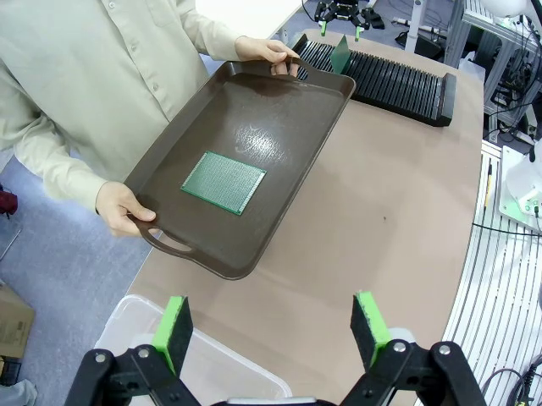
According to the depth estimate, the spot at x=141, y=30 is 44.6 centimeters from the camera.
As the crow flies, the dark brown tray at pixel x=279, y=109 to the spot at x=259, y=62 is 12.4 centimeters.
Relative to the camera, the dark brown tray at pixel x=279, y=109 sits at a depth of 53.0 centimeters.
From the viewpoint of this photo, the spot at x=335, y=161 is 64.1 centimeters away.
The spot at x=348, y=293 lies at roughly 52.3 centimeters from the camera.
